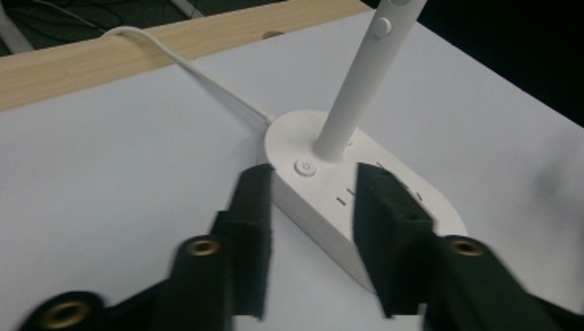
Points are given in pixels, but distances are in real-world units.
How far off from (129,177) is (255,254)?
20.5 cm

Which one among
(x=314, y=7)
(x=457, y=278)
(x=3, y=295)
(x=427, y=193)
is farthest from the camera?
(x=314, y=7)

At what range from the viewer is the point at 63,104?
273 mm

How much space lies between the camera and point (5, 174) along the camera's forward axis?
0.730 feet

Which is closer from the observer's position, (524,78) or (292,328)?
(292,328)

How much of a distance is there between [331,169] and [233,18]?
0.32 meters

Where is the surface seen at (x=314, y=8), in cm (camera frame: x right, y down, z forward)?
(3.5, -25.3, 55.4)

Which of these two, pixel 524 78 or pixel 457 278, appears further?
pixel 524 78

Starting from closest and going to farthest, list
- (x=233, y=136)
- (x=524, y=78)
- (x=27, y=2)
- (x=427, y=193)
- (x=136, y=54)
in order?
(x=427, y=193), (x=233, y=136), (x=136, y=54), (x=524, y=78), (x=27, y=2)

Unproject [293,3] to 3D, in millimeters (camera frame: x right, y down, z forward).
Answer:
(2, -258, 546)

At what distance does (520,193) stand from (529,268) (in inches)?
3.69

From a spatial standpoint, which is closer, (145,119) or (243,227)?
(243,227)

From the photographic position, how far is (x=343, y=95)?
0.23 meters

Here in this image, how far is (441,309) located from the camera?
6.5cm

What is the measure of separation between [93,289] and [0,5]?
166.8cm

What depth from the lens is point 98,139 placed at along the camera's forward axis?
0.853 ft

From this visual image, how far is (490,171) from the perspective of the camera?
0.37 m

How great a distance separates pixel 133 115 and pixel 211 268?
260 millimetres

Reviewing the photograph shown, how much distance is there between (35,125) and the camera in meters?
0.25

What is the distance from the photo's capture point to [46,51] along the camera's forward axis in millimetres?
337

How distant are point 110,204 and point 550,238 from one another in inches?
15.02

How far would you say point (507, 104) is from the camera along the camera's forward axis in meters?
0.47

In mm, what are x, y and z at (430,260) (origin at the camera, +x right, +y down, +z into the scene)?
(29, 20, 72)
